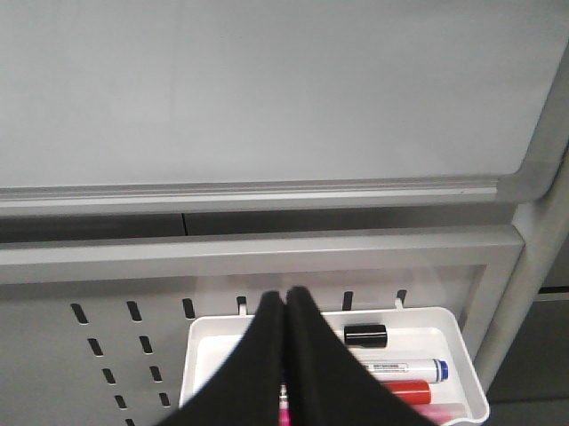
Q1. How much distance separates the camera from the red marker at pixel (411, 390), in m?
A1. approx. 0.298 metres

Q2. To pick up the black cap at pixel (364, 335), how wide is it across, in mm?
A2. approx. 18 millimetres

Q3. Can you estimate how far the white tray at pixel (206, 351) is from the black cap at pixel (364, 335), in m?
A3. approx. 0.120 metres

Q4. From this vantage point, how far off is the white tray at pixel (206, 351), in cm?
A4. approx. 32.4 centimetres

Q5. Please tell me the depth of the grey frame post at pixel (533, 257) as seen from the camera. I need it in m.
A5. approx. 0.291 metres

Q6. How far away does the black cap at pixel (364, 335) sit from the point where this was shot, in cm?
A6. approx. 33.3 centimetres

